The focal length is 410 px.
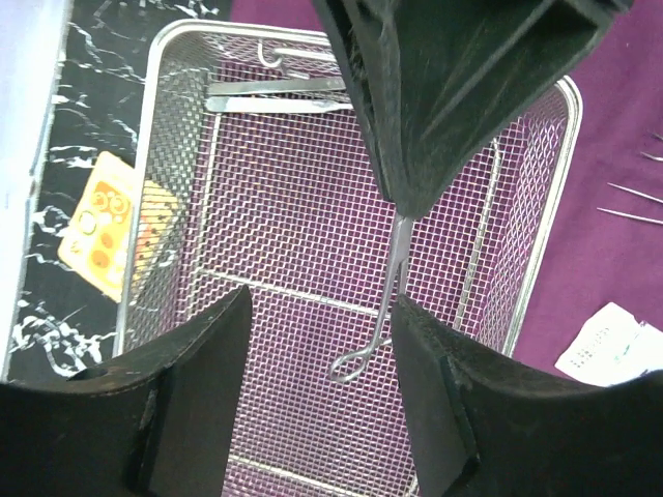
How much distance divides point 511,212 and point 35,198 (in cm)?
39.4

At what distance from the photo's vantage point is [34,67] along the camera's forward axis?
1.119ft

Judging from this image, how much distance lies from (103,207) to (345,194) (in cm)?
20.2

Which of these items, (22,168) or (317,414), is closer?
(317,414)

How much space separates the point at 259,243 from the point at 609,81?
0.265 m

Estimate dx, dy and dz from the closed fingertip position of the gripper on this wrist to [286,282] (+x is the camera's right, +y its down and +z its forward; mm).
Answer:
(-27, 5, 170)

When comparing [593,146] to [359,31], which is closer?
[359,31]

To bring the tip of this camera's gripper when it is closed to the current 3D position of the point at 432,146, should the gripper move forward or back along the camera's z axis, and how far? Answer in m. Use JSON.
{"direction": "back", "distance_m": 0.023}

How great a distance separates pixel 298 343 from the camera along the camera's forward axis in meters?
0.326

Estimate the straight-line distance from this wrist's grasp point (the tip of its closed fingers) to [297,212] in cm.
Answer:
16.9

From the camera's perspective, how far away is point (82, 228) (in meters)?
0.342

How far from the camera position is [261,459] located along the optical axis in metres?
0.344

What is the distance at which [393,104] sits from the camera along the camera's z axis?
10.7cm

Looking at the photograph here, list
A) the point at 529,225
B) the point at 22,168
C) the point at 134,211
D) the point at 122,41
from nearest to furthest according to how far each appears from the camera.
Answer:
the point at 529,225, the point at 134,211, the point at 122,41, the point at 22,168

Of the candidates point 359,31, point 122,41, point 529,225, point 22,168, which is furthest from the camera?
point 22,168

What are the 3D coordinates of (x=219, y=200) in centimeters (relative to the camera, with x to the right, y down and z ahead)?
(-8.3, -4.0, 32.1)

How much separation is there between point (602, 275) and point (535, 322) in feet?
0.179

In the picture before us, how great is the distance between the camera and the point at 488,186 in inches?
11.13

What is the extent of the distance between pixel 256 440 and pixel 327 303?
0.449 feet

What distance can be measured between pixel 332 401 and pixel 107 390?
0.287 metres

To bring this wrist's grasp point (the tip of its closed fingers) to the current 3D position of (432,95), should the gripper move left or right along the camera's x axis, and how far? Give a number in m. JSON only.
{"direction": "right", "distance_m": 0.033}

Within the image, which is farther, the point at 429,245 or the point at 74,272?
the point at 74,272

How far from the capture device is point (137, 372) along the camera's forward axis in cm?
7.6

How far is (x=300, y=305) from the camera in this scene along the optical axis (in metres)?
0.319

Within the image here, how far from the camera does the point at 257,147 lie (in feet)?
1.023

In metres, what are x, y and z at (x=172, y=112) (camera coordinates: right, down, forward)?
(-0.104, -0.095, 0.276)

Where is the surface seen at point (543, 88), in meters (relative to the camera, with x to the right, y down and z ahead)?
(0.062, -0.046, 0.114)
